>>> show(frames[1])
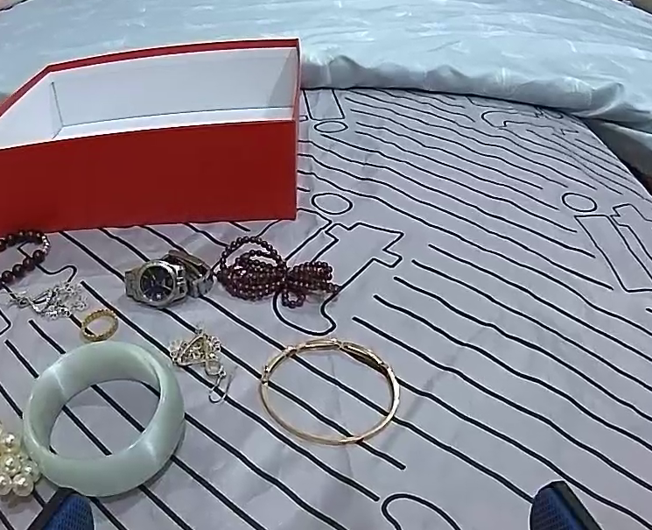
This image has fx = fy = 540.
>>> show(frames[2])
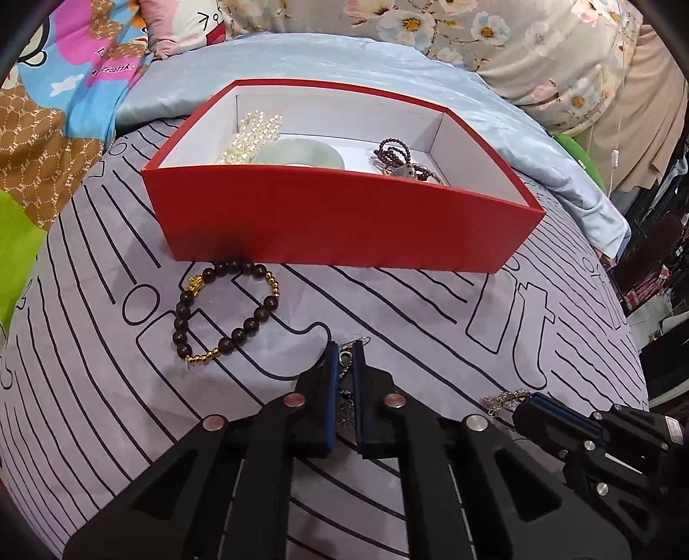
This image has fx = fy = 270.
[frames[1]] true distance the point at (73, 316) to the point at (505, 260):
24.5cm
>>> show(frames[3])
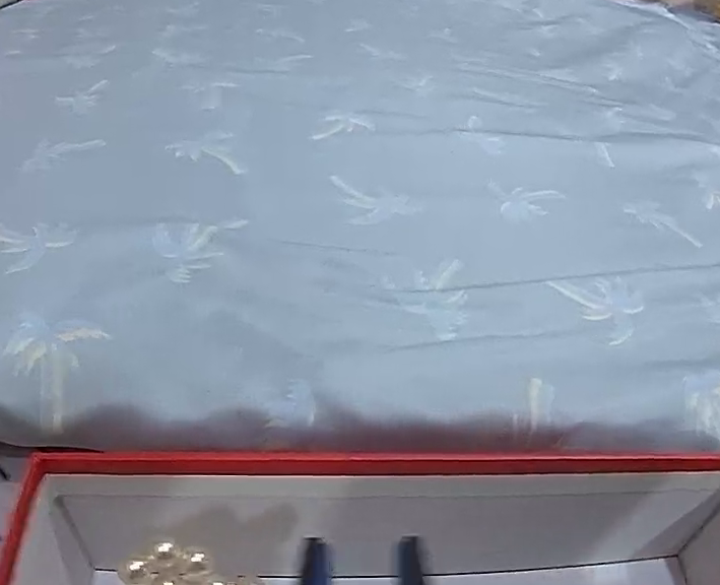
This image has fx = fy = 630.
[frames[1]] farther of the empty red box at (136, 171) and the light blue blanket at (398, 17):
the light blue blanket
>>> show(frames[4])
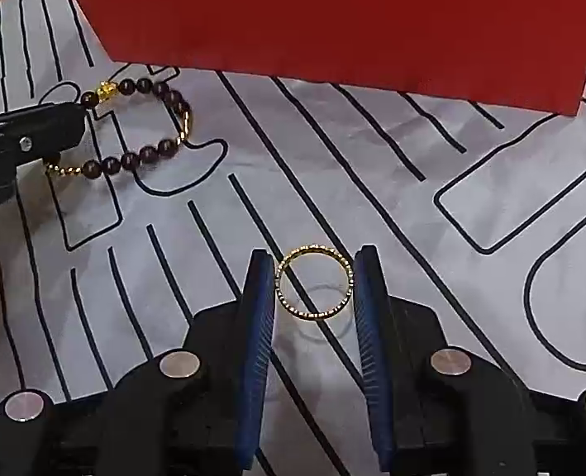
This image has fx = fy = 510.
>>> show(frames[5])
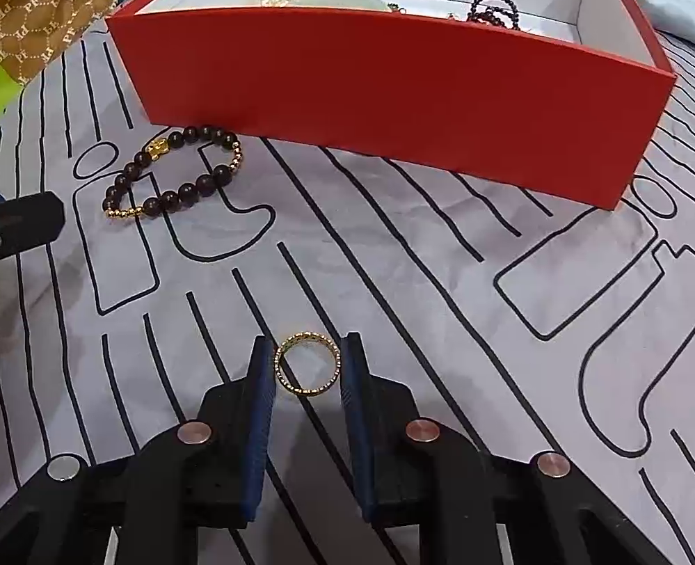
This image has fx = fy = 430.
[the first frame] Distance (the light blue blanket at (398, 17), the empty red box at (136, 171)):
46.0cm
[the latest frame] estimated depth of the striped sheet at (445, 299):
13.9cm
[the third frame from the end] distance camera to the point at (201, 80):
42.1cm
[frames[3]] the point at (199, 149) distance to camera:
33.9cm
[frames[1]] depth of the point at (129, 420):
22.3cm
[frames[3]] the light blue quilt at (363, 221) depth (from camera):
30.0cm
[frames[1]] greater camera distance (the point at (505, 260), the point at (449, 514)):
the point at (505, 260)
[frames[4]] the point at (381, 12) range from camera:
16.0cm
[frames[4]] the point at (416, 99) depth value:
19.0cm
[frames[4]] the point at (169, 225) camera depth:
19.1cm
